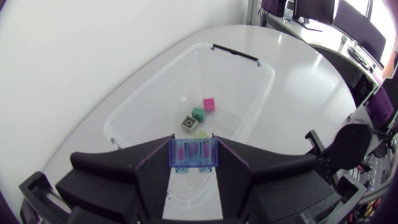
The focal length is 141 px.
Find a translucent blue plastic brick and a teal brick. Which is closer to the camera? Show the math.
Translucent blue plastic brick: pixel (194, 155), depth ≈ 8.8 cm
Teal brick: pixel (199, 113), depth ≈ 36.1 cm
Compare the depths: 8.8 < 36.1
Closer: translucent blue plastic brick
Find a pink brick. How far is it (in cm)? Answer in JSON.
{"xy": [209, 103], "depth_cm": 38.9}
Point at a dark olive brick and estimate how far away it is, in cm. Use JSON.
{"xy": [187, 123], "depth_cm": 35.9}
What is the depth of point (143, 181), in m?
0.04
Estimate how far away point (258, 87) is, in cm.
29.0
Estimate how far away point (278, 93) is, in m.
0.42
